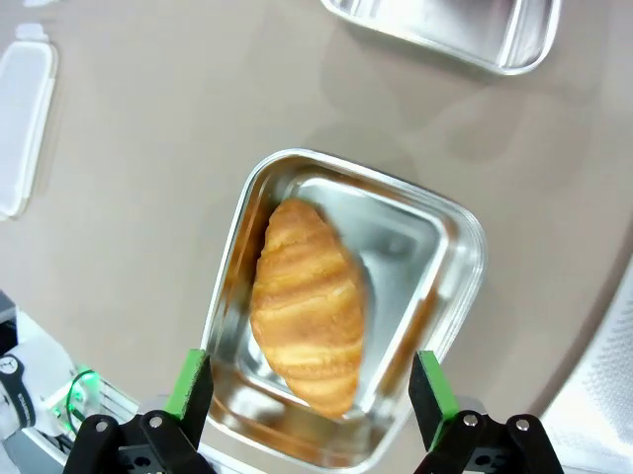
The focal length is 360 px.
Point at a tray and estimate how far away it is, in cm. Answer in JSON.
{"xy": [418, 244], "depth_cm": 21.6}
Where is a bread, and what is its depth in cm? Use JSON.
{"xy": [309, 295], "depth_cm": 19.7}
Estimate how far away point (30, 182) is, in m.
0.28
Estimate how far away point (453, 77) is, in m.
0.19
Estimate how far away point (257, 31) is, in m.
0.21
